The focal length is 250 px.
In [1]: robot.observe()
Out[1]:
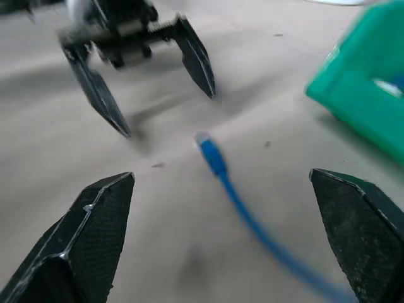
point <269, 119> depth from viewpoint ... 19.9 centimeters
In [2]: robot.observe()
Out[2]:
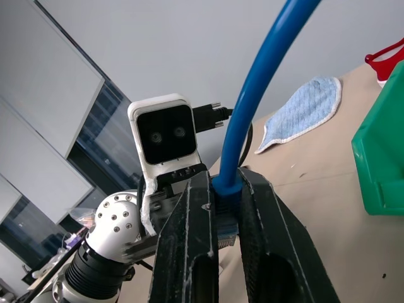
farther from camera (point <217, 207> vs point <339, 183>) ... point <339, 183>
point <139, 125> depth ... 17.5 centimeters
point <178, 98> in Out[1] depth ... 22.8 centimeters
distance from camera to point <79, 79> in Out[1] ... 17.7 centimeters
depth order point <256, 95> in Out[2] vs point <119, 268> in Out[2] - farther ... point <119, 268> in Out[2]
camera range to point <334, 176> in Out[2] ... 31.6 centimeters
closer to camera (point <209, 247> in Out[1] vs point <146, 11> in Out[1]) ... point <209, 247> in Out[1]
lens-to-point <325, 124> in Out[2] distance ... 45.7 centimeters
